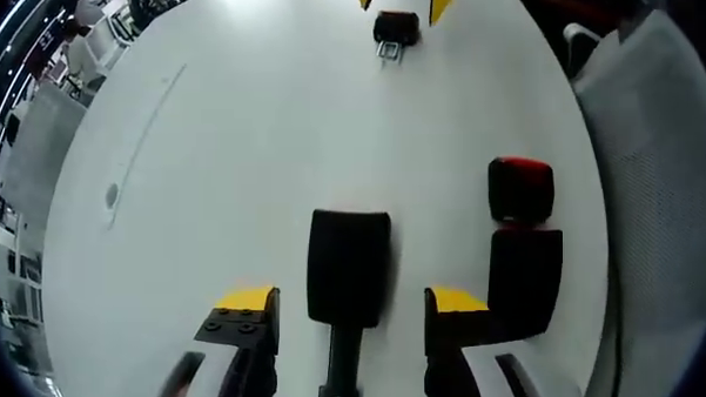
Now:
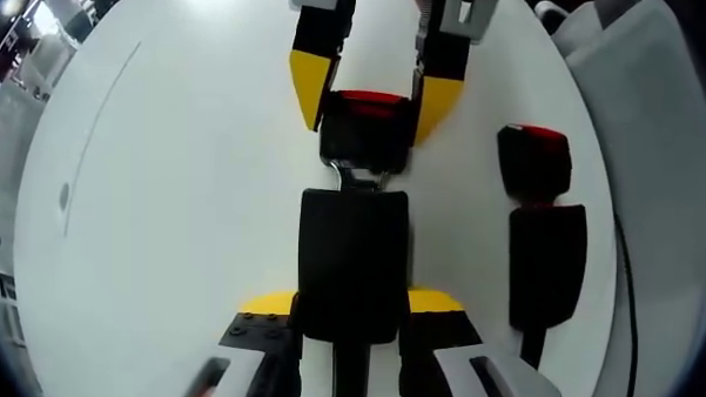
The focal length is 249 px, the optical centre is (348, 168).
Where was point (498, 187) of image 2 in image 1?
[485, 211]
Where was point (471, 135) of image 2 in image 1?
[467, 164]
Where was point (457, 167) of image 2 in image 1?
[450, 191]
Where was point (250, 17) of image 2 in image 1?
[287, 47]
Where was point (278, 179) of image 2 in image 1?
[304, 191]
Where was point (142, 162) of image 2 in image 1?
[190, 167]
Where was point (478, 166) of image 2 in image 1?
[470, 191]
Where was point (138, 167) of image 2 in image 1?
[185, 171]
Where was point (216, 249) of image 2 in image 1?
[249, 242]
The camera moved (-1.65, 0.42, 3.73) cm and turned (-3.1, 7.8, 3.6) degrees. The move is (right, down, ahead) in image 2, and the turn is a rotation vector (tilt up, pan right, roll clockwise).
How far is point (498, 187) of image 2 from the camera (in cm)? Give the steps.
Same point in image 1: (485, 211)
Lens distortion: too large to triangulate
Depth by eye ≈ 14.2 cm
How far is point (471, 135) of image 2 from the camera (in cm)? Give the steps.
Same point in image 1: (467, 164)
Lens distortion: too large to triangulate
Depth by eye ≈ 15.6 cm
